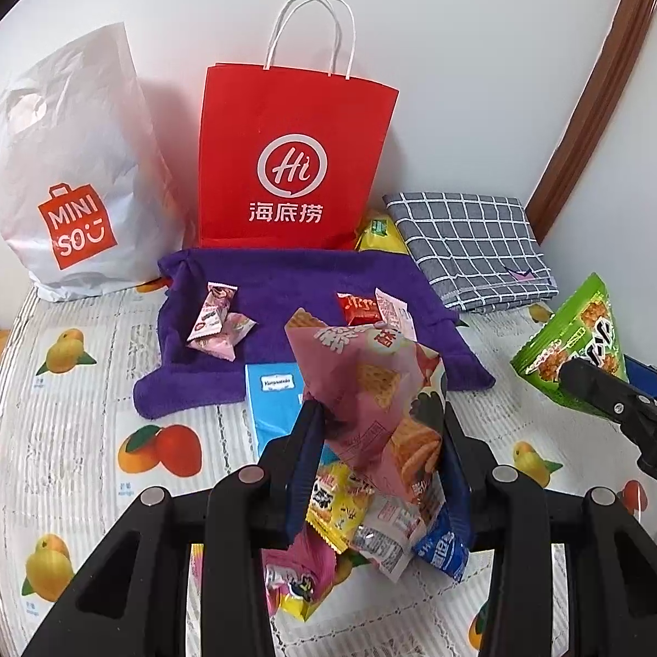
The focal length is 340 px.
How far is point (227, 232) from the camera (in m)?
0.395
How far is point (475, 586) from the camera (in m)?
0.221
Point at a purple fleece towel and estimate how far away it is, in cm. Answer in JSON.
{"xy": [284, 295], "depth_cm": 42.0}
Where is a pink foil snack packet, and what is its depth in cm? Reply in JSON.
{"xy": [372, 383], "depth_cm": 10.8}
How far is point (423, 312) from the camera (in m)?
0.451
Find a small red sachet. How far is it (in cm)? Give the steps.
Position in the image: (358, 310)
Edges: (342, 311), (377, 306)
Size in the image = √((377 - 342)² + (311 - 306)²) = 35 px
Actual size ≈ 4.5 cm
Distance from the camera = focal length × actual size / size in the image = 340 × 4.5 / 35 = 43.7 cm
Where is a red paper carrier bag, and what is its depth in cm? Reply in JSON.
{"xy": [295, 157], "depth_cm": 35.2}
